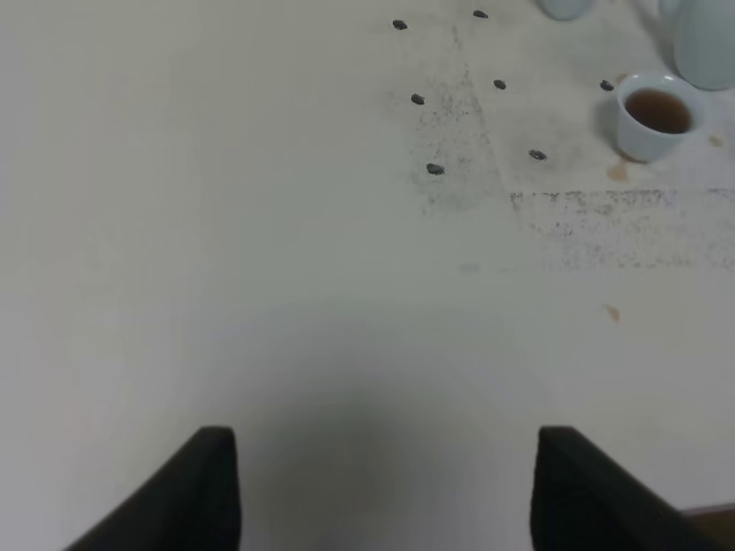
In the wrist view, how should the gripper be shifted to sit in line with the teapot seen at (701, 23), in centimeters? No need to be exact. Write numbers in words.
Right by twenty-one centimetres, up by five centimetres
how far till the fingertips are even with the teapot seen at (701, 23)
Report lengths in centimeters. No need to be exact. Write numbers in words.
Thirty-nine centimetres
